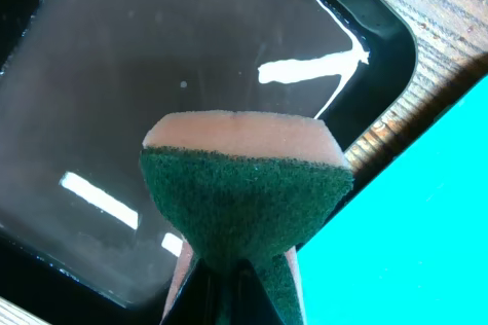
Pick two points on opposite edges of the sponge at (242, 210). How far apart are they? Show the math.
True size ~ 4.6 cm
Opposite edges: (146, 181), (315, 232)
Size in the image = sqrt((315 - 146)**2 + (232 - 181)**2) = 177 px
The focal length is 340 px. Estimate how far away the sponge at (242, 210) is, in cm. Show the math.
Depth = focal length * true size / size in the image = 340 * 4.6 / 177 = 8.8 cm
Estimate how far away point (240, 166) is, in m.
0.081
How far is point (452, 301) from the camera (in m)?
0.261
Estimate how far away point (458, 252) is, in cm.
24.5
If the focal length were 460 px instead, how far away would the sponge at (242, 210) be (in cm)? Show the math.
Depth = focal length * true size / size in the image = 460 * 4.6 / 177 = 12.0 cm
